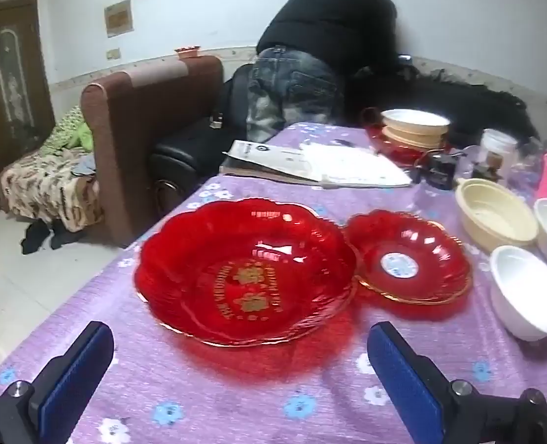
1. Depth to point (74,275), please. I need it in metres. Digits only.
1.351
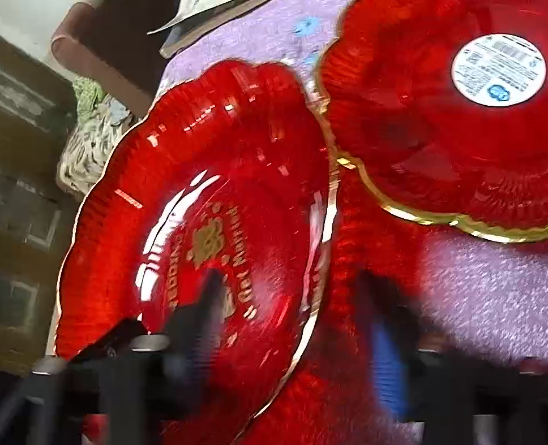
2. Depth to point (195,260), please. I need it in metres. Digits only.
0.187
